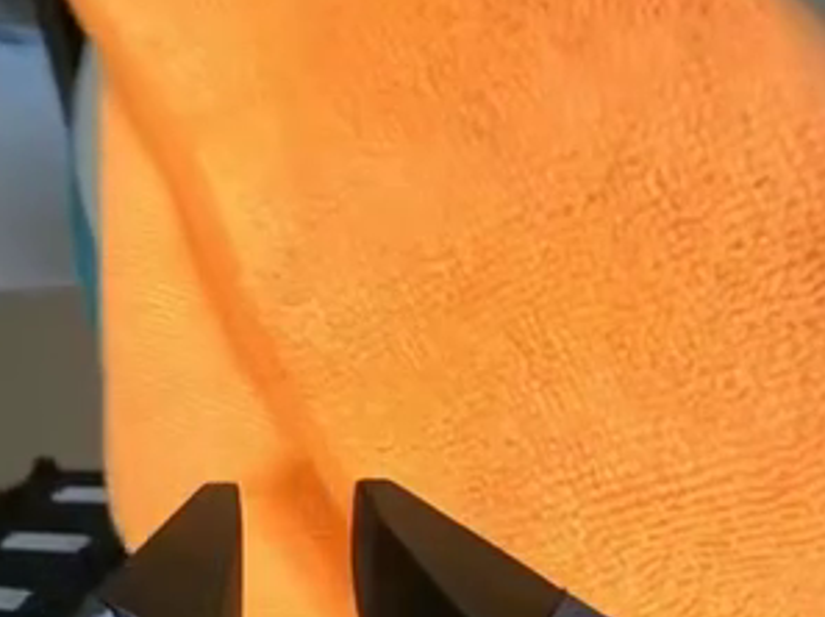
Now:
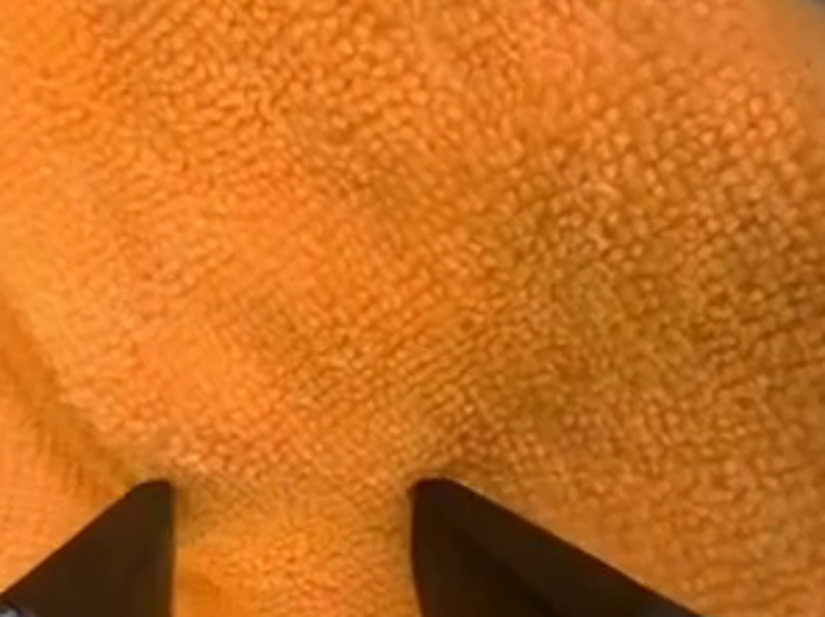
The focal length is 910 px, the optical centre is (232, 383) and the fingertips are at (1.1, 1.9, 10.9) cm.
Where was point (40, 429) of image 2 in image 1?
[221, 314]
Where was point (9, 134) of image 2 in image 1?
[235, 88]
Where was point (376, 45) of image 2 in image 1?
[508, 40]
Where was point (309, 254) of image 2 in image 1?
[435, 181]
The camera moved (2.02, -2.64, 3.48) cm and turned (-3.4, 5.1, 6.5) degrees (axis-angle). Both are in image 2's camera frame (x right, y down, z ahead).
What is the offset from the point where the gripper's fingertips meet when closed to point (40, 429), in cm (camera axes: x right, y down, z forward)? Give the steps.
In image 1: (221, 314)
Lens distortion: small
Corrected for the turn = (221, 314) rotated by (3.4, -5.1, -6.5) degrees = (129, 265)
Parallax in y = 265 - 429 = -164 px
Pixels from centre = 265 - 383 = -118 px
Depth = (focal length × move down - pixels from centre × move ahead) / parallax = (910 × (-2.64) - (-118) × 3.48) / (-164) = (-2402.4 - (-410.64)) / (-164) = -1991.76 / (-164) = 12.1 cm
Right of the camera = (x - centre x) × depth / focal length = (40 - 232) × 12.1 / 910 = -2.6 cm
Down from the camera = (y - centre y) × depth / focal length = (429 - 383) × 12.1 / 910 = 0.6 cm
Offset = (right, down, depth) - fingertips = (-2.6, 0.6, 12.1) - (1.1, 1.9, 10.9) = (-3.7, -1.3, 1.2) cm
Between the fingers? no
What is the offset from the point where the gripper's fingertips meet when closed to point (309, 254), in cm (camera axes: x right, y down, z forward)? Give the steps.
In image 1: (435, 181)
Lens distortion: small
Corrected for the turn = (435, 181) rotated by (3.4, -5.1, -6.5) degrees = (327, 110)
Parallax in y = 110 - 254 = -144 px
Pixels from centre = 110 - 383 = -273 px
Depth = (focal length × move down - pixels from centre × move ahead) / parallax = (910 × (-2.64) - (-273) × 3.48) / (-144) = (-2402.4 - (-950.04)) / (-144) = -1452.36 / (-144) = 10.1 cm
Right of the camera = (x - centre x) × depth / focal length = (309 - 232) × 10.1 / 910 = 0.9 cm
Down from the camera = (y - centre y) × depth / focal length = (254 - 383) × 10.1 / 910 = -1.4 cm
Offset = (right, down, depth) - fingertips = (0.9, -1.4, 10.1) - (1.1, 1.9, 10.9) = (-0.2, -3.3, -0.8) cm
Between the fingers? no
